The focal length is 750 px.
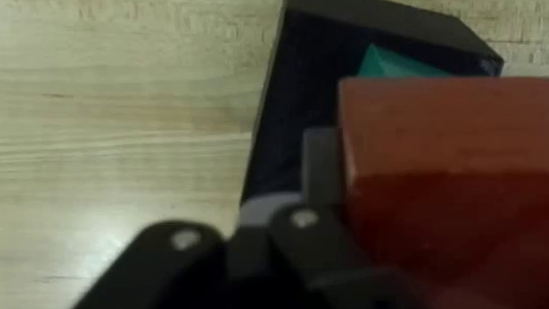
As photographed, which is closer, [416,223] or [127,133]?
[416,223]

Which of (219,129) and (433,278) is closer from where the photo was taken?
(433,278)

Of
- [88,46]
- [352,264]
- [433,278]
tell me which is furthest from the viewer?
[88,46]

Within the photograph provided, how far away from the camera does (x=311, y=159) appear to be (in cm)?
14.7

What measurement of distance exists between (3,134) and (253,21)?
0.362 feet

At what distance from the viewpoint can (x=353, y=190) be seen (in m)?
0.130

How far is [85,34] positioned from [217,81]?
0.053 meters

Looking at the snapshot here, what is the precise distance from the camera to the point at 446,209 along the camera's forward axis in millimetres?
129

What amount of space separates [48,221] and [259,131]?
0.428ft

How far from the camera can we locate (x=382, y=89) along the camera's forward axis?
16.1 centimetres

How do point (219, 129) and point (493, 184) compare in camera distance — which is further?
point (219, 129)

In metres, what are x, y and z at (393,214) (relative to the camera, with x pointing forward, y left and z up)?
(0.130, -0.021, -0.010)

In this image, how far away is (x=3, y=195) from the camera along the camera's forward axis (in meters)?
0.316

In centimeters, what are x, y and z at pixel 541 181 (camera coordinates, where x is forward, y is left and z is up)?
(12.6, -4.5, -0.5)

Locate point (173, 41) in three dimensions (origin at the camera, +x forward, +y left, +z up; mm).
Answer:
(288, 38, 43)

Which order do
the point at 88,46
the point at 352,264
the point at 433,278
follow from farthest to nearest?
the point at 88,46
the point at 433,278
the point at 352,264

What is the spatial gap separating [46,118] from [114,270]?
205 millimetres

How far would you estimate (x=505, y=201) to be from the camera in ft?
0.418

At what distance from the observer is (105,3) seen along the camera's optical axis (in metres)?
0.285

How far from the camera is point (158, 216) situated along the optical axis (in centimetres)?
31.5

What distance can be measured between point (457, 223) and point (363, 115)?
0.102ft

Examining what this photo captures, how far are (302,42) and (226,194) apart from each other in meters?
0.109

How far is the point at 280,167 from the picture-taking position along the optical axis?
0.752 feet
